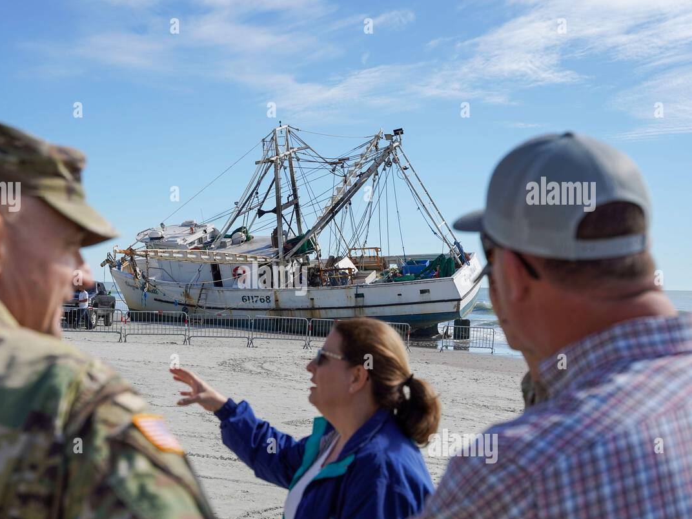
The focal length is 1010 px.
How far into the scene is the man's sunglasses at pixel 490,256, counting from the camera?
Options: 51.7 inches | 34.7 inches
51.7 inches
dist the camouflage sleeve at pixel 132,490 to the camouflage patrol cap at pixel 7,162?
Options: 16.1 inches | 40.4 inches | 25.5 inches | 64.1 inches
16.1 inches
